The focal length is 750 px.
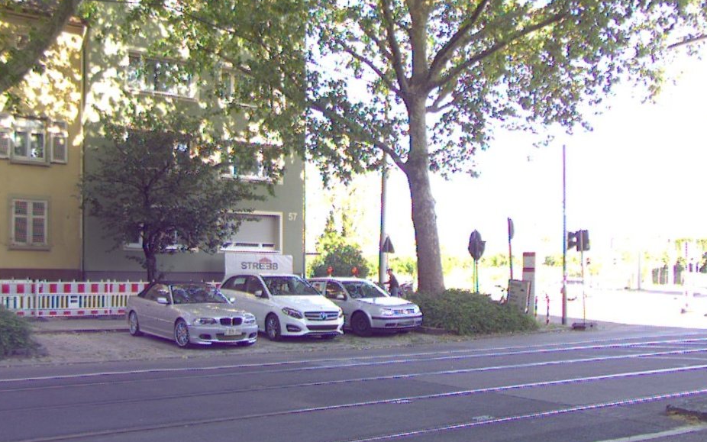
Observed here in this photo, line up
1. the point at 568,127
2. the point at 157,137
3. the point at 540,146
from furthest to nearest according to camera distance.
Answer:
the point at 540,146
the point at 568,127
the point at 157,137

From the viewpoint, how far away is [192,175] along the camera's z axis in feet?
90.6

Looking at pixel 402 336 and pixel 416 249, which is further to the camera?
pixel 416 249

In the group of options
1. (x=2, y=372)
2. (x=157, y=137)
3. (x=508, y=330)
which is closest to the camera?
(x=2, y=372)

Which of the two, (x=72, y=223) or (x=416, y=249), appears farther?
(x=72, y=223)

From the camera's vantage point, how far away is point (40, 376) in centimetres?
941

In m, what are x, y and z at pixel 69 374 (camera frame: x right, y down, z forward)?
(-3.82, 1.99, 9.70)

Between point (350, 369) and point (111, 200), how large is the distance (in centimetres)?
1780

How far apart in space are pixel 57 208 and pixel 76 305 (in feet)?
23.9

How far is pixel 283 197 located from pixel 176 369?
22.3m

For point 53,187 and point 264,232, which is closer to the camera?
point 53,187

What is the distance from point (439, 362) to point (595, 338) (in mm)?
6366

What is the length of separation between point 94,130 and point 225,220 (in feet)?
19.7

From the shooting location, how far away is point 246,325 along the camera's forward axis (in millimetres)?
15789

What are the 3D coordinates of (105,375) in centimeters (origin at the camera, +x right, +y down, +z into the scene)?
(-327, 196, 953)

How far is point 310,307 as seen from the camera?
690 inches

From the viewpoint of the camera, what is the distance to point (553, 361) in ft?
40.2

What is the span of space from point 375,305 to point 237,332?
4.36m

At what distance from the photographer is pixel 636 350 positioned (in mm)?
14448

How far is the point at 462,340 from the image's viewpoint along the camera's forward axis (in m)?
16.6

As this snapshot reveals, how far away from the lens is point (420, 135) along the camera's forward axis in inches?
927

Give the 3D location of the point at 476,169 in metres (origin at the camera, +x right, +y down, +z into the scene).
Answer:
(4.20, -1.73, 27.11)

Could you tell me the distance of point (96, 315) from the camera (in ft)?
67.5
